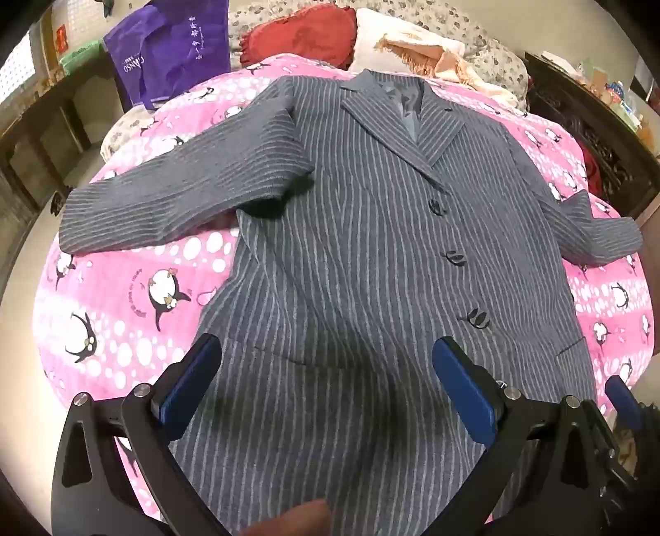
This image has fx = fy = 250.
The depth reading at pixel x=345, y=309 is nineteen centimetres.
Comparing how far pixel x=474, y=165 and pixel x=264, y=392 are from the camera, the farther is pixel x=474, y=165.
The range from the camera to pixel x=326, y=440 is fourteen centimetres.
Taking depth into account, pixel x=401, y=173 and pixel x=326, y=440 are twenty-six centimetres apart.
